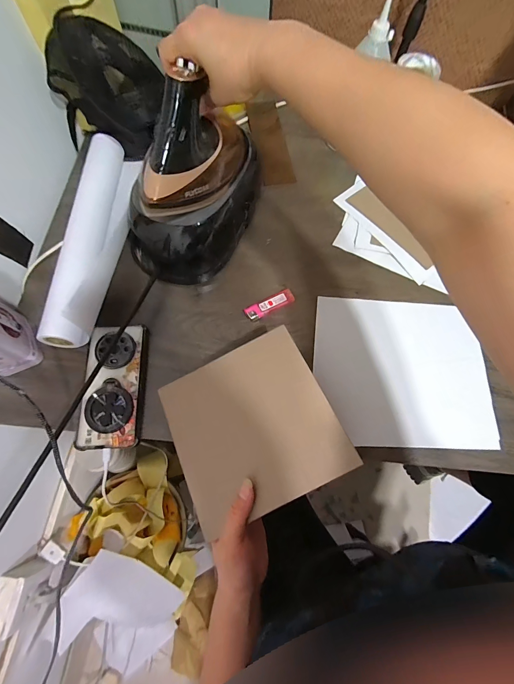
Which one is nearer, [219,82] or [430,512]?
[219,82]

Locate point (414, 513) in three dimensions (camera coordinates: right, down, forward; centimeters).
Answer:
(52.3, 57.0, 101.3)

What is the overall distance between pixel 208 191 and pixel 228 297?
148 mm

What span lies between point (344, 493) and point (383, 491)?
0.13 metres

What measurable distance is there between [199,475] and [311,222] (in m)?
0.42

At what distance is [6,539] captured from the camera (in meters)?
0.52

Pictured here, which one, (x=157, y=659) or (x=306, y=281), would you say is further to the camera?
(x=157, y=659)

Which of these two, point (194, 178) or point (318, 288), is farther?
point (318, 288)

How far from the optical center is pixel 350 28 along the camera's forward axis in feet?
1.84

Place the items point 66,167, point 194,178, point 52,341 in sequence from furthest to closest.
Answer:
point 66,167 → point 52,341 → point 194,178

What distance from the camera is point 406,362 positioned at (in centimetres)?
44.0

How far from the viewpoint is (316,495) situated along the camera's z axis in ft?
3.35

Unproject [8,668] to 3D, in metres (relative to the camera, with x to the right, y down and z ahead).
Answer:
(-0.455, 0.599, 0.562)

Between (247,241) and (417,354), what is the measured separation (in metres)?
0.31

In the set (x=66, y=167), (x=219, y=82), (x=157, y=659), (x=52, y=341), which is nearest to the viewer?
(x=219, y=82)

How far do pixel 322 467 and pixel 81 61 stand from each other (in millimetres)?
632

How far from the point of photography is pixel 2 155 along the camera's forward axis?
42.1 centimetres

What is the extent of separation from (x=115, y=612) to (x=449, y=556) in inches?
29.56

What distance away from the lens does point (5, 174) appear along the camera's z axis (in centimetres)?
42.7

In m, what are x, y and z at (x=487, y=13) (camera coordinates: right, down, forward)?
(0.388, -0.554, 0.509)

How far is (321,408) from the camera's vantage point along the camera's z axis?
0.34 metres

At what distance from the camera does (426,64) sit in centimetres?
47.9

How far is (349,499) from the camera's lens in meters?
1.01
